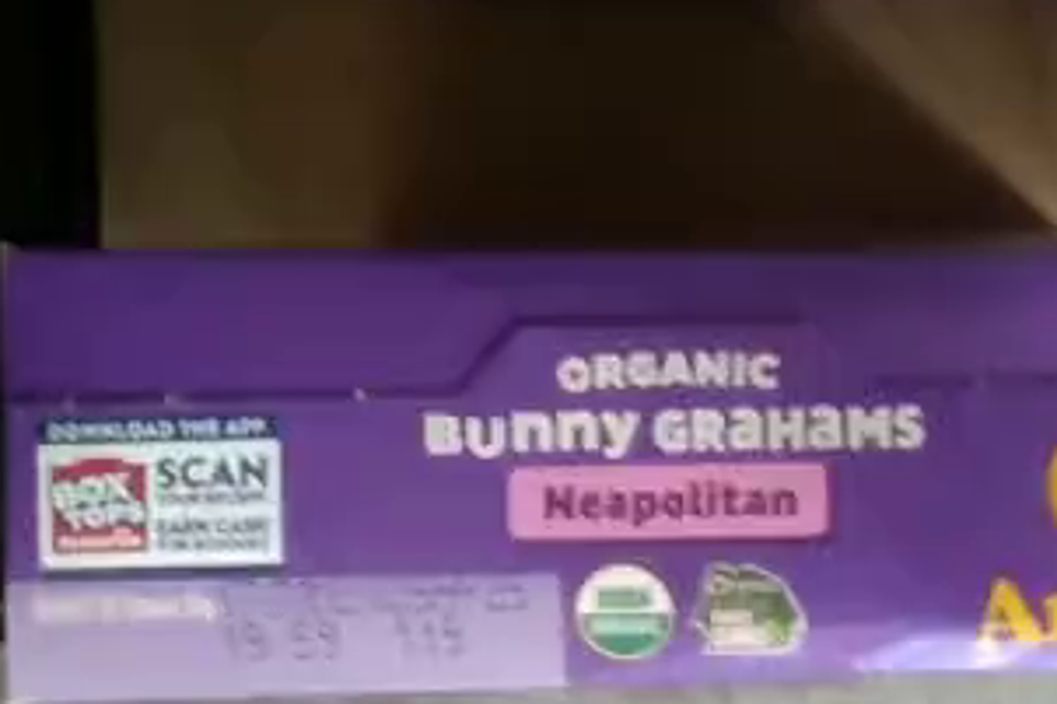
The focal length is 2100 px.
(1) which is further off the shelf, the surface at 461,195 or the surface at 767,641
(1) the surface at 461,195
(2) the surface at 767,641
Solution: (2)
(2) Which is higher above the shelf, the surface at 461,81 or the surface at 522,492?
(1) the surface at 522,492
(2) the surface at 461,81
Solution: (1)
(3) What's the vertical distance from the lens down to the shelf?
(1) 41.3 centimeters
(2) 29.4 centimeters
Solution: (1)
